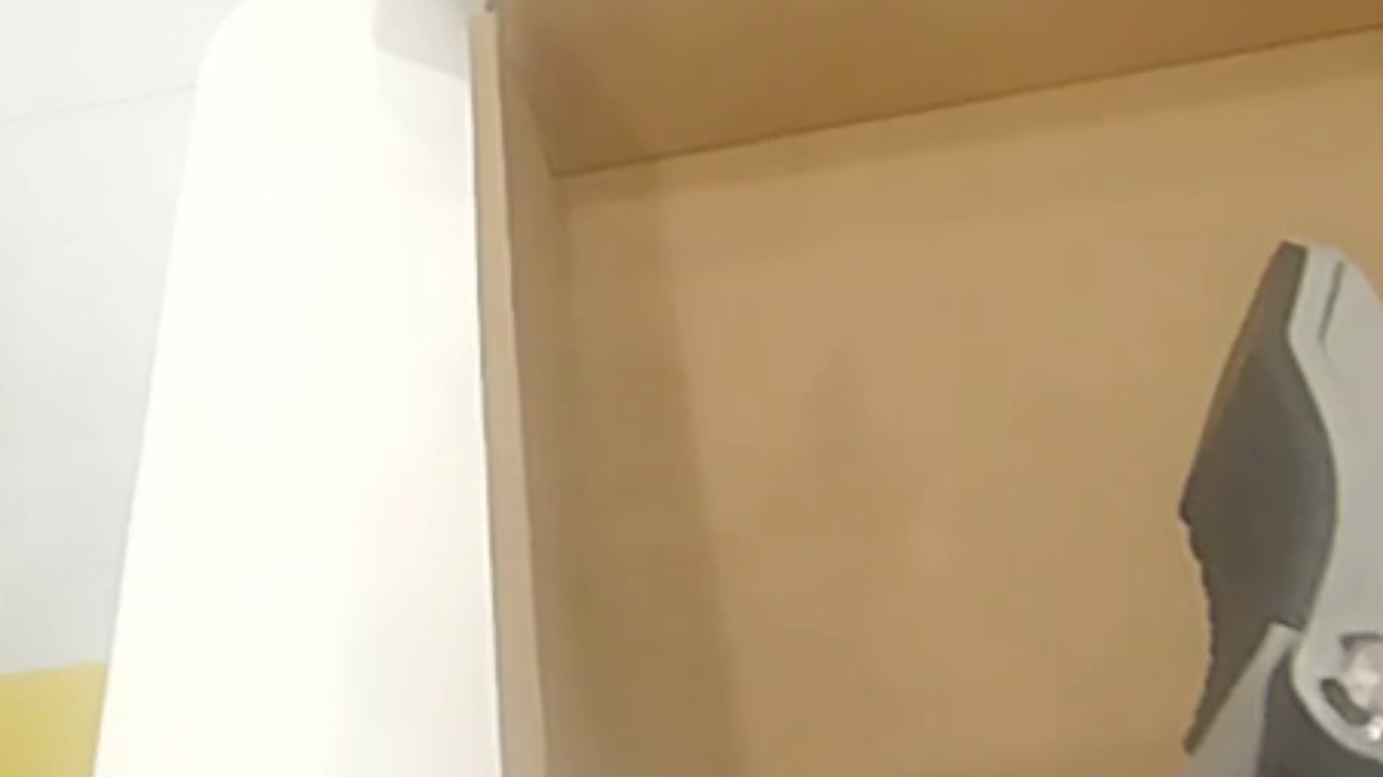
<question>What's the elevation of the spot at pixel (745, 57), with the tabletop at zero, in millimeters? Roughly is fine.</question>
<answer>31</answer>
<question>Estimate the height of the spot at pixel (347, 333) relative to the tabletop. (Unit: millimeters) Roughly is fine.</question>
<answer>0</answer>
